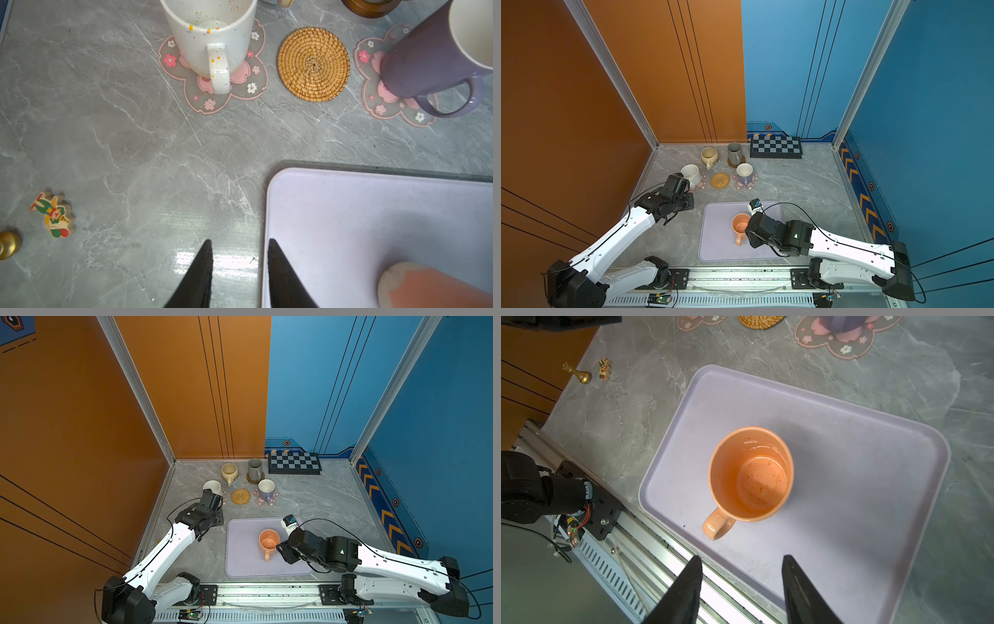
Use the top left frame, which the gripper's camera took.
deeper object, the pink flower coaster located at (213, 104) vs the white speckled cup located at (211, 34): the pink flower coaster
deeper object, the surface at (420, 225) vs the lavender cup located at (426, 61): the surface at (420, 225)
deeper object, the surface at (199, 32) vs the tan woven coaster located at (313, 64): the tan woven coaster located at (313, 64)
